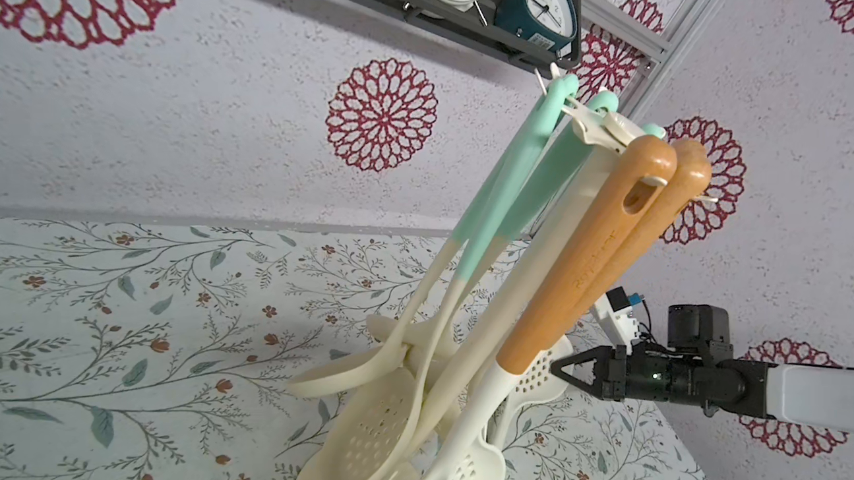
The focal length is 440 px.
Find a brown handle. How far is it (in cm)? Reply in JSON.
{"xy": [649, 159], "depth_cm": 17.1}
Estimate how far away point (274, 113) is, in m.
0.556
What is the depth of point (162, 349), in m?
0.449
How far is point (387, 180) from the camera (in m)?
0.713
